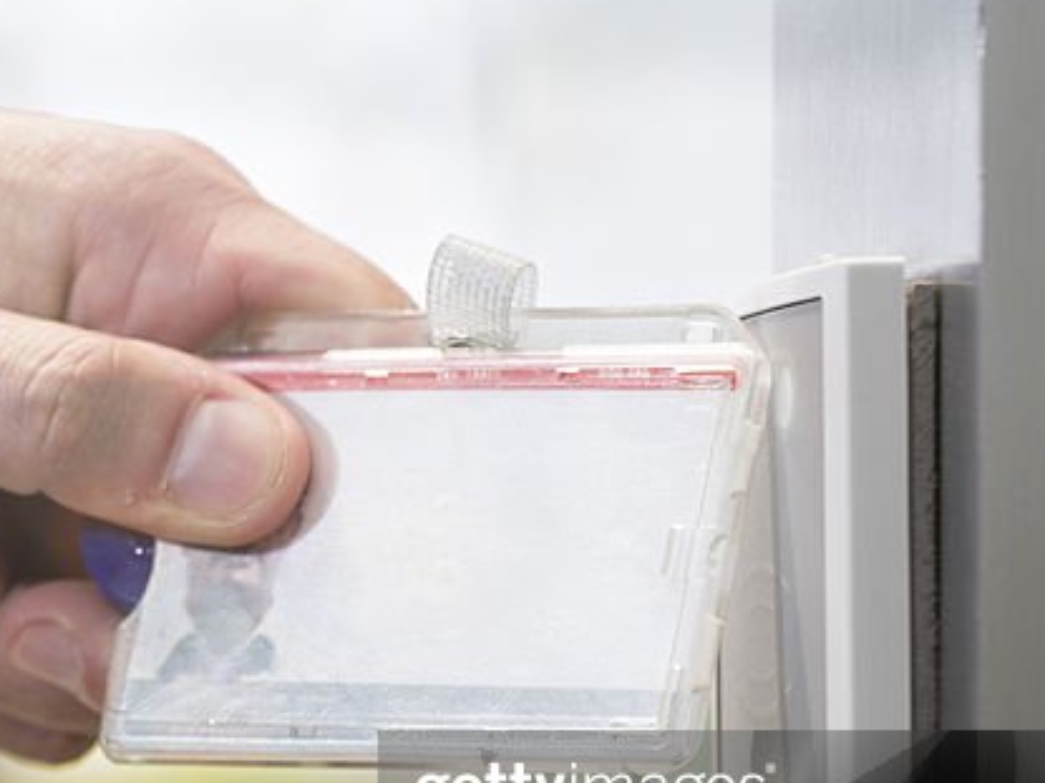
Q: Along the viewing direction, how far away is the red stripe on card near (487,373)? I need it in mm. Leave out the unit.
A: 431
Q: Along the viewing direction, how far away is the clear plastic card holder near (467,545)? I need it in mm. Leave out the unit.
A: 427
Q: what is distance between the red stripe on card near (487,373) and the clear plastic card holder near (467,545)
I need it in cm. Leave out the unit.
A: 2.3
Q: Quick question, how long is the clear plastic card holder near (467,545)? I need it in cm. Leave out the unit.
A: 9.7
